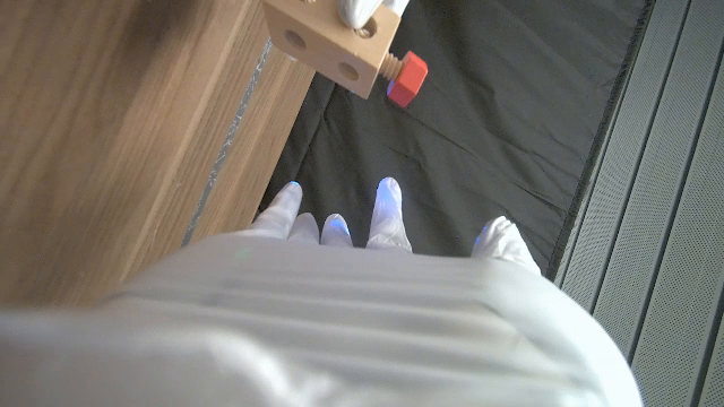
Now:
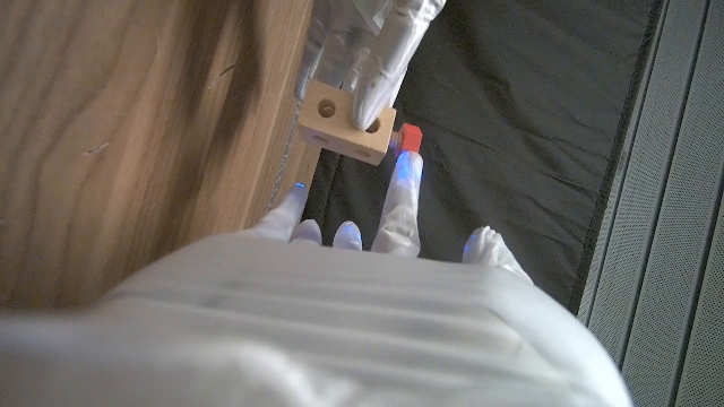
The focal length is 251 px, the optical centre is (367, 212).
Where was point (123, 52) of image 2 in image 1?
out of view
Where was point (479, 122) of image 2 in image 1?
[461, 125]
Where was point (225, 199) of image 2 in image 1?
[133, 142]
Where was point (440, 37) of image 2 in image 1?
[430, 30]
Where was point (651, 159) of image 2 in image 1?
[613, 190]
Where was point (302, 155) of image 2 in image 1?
[265, 125]
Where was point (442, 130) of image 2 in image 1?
[424, 127]
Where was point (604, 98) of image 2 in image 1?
[581, 121]
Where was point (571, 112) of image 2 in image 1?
[550, 129]
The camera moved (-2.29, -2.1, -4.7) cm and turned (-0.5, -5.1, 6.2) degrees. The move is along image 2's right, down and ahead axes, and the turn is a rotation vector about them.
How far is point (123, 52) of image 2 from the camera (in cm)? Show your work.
In image 1: out of view, so can't triangulate
Depth ≈ 12.4 cm
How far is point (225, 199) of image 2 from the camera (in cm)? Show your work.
In image 1: (133, 142)
Lens distortion: small
Without the rotation = (133, 142) rotated by (0.5, 5.1, -6.2) degrees = (166, 168)
Shift in x = 166 - 225 = -59 px
Pixels from centre = 166 - 367 = -201 px
Depth = (focal length * move right - pixels from centre * move ahead) / shift = (251 * (-2.29) - (-201) * (-4.7)) / (-59) = (-574.79 - 944.7) / (-59) = -1519.49 / (-59) = 25.8 cm
